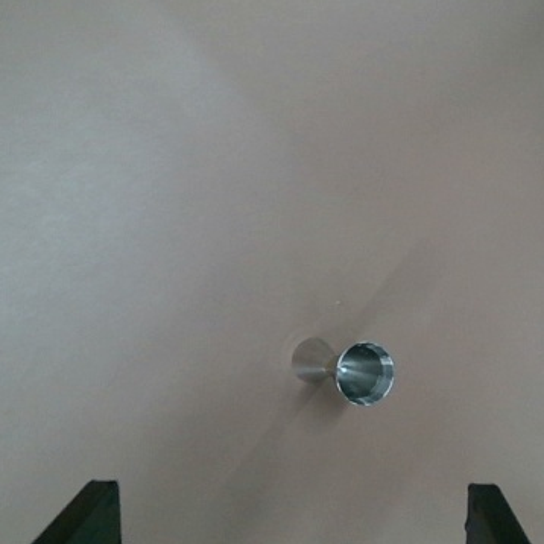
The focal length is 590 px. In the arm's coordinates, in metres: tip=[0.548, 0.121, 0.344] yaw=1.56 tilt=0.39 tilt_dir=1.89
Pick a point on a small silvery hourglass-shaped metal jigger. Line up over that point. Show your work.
Small silvery hourglass-shaped metal jigger: pixel (363, 371)
Where the gripper would land: (169, 360)
Error right in the image ≈ 0.139 m
Error up in the image ≈ -0.006 m
Image right, in the arm's axes = (cos(yaw), sin(yaw)) = (cos(1.56), sin(1.56)) = (0.011, 1.000)
Image up, in the arm's axes = (-sin(yaw), cos(yaw)) = (-1.000, 0.011)
Move = error right × image right + error up × image up = 0.139 × (0.011, 1.000) + (-0.006) × (-1.000, 0.011) = (0.008, 0.139) m
New position = tip + move = (0.548, 0.121) + (0.008, 0.139) = (0.556, 0.260) m
Distance to move = √(0.008² + 0.139²) = 0.139 m
Already lined up (within 0.02 m)? 0.139 ≥ 0.02, so no
